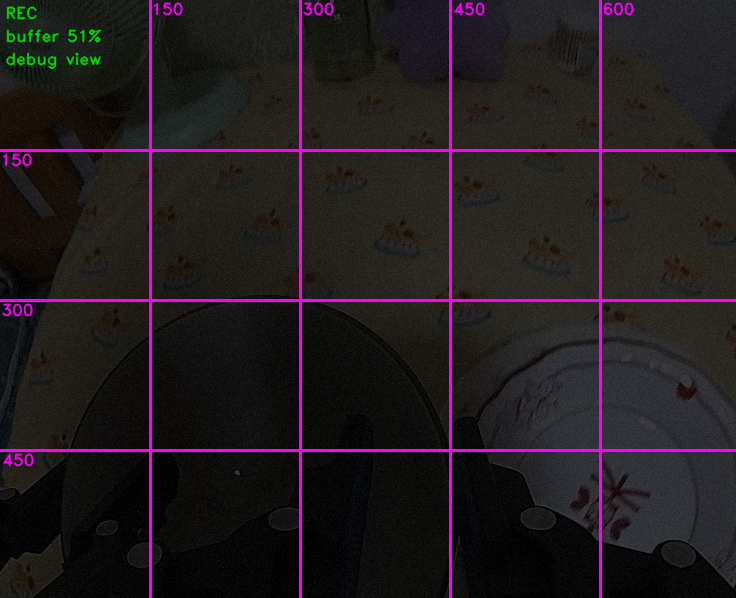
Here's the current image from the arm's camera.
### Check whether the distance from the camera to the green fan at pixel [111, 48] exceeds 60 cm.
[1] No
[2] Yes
[1]

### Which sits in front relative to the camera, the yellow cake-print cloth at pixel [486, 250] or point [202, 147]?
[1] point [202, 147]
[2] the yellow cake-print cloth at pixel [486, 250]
[2]

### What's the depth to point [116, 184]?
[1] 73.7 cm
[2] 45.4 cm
[2]

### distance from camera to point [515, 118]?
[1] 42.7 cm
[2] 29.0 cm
[1]

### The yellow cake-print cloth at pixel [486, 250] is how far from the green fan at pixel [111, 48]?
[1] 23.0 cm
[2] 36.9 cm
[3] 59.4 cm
[2]

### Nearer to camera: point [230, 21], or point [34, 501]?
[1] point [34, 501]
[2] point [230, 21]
[1]

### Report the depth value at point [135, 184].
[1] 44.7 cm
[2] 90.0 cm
[1]

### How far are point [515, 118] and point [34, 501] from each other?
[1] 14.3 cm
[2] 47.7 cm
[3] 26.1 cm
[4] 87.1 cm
[2]

